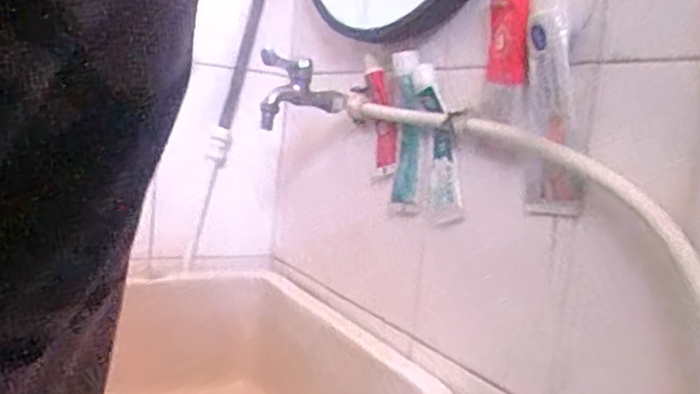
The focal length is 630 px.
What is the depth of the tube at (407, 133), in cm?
71.5
